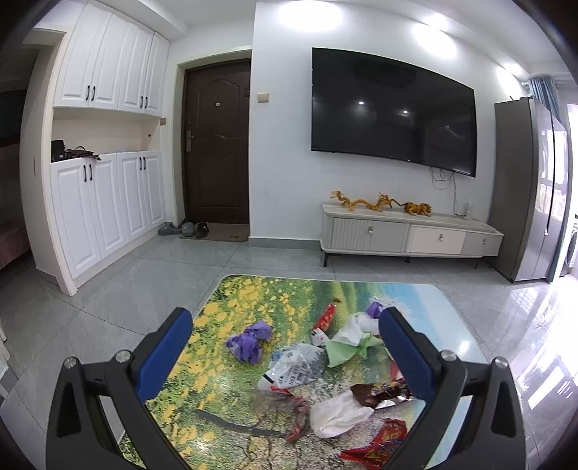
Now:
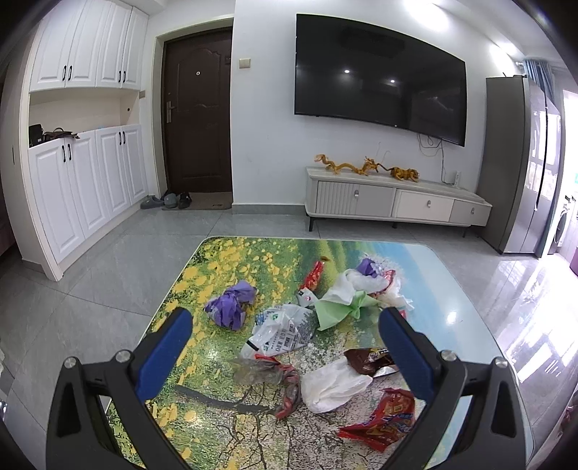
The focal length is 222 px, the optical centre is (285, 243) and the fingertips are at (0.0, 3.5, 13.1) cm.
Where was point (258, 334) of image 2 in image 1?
[273, 369]
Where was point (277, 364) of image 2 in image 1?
[290, 396]
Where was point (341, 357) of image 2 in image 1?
[347, 391]
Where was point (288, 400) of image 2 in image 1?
[298, 426]
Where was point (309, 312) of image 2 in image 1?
[320, 350]
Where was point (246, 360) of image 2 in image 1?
[263, 391]
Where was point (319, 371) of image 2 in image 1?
[326, 403]
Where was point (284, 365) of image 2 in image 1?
[296, 397]
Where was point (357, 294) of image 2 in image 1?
[364, 336]
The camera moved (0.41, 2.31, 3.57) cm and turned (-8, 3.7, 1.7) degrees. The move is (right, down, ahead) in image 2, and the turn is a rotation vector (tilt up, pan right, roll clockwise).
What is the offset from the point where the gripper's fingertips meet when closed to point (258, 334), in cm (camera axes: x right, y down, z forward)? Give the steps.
In image 1: (273, 369)
Lens distortion: too large to triangulate
Estimated depth ≈ 26.5 cm
Right of the camera ≈ -3.6 cm
Down from the camera ≈ 11.6 cm
Offset = (right, down, depth) - fingertips = (-3.6, 11.6, 26.5) - (0.0, 3.5, 13.1) = (-3.6, 8.1, 13.4) cm
Between the fingers? no
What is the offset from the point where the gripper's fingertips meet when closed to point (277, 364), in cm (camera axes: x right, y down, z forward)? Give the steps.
In image 1: (290, 396)
Lens distortion: too large to triangulate
Estimated depth ≈ 22.3 cm
Right of the camera ≈ -0.9 cm
Down from the camera ≈ 13.6 cm
Offset = (right, down, depth) - fingertips = (-0.9, 13.6, 22.3) - (0.0, 3.5, 13.1) = (-0.9, 10.1, 9.2) cm
Between the fingers? no
